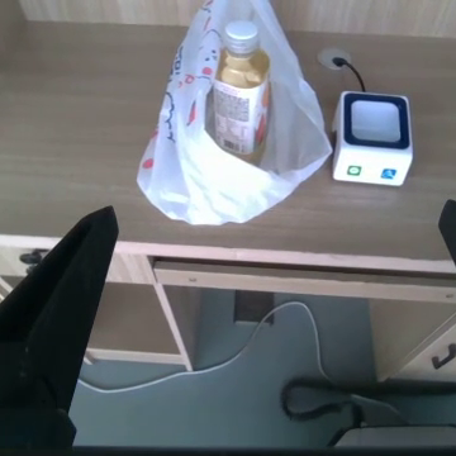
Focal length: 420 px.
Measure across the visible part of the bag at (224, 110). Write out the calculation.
True span ≈ 21.9 cm
Edges: (166, 92), (330, 145)
Span in the image = √((330 - 166)² + (145 - 92)²) = 172 px
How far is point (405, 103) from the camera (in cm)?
56.3
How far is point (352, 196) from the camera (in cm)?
56.0
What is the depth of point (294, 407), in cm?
108.0
